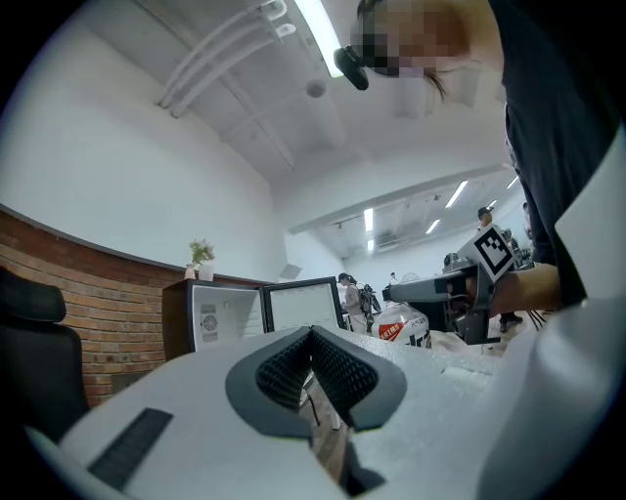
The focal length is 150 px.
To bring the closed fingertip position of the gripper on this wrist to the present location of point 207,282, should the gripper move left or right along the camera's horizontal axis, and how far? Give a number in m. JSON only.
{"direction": "left", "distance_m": 0.441}

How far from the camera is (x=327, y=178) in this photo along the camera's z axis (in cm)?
200.2

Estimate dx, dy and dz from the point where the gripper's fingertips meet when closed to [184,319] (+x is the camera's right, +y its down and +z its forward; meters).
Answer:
(-0.479, 0.199, 0.303)

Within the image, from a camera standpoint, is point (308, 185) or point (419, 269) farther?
point (419, 269)

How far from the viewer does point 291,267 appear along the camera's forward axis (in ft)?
6.258

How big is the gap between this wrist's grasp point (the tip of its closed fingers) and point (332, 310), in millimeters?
746

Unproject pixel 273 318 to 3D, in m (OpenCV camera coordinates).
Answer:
(-0.209, 0.363, 0.738)

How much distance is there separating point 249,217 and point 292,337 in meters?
1.875

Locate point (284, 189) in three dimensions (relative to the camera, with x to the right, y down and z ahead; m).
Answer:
(-0.463, -1.007, 2.290)

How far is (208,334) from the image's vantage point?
24.31 inches

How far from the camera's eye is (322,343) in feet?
0.289

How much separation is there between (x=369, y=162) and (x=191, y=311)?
232.6 centimetres

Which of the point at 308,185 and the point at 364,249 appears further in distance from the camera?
the point at 364,249

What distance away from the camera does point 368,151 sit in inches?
71.72

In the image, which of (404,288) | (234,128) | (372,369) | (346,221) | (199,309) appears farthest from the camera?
(346,221)

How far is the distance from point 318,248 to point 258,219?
84.53 inches

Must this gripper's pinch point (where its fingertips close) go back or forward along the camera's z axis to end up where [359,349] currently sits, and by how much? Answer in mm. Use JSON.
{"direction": "back", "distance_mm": 39}

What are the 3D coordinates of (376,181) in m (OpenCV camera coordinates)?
(0.806, -0.894, 1.688)

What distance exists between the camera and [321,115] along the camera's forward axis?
5.232 ft

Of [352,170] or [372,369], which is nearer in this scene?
[372,369]

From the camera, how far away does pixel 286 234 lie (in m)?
1.996

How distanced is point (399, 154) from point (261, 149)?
193.4 cm

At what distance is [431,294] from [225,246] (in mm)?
1495

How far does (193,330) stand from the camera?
407mm

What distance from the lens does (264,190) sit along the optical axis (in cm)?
223.7

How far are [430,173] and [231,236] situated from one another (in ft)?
7.881

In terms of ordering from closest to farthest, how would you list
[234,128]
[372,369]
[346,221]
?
[372,369]
[234,128]
[346,221]
